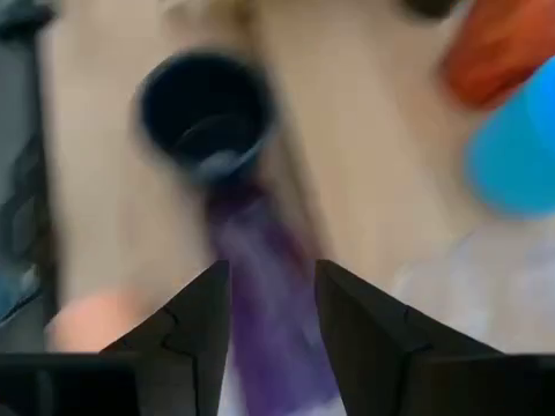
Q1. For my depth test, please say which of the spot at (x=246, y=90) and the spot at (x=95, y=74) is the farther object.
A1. Looks like the spot at (x=95, y=74).

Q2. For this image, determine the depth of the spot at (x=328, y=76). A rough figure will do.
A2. About 327 mm.

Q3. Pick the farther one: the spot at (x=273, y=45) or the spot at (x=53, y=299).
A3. The spot at (x=273, y=45) lies farther out.

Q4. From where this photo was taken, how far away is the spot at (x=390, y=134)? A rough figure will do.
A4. 312 mm.

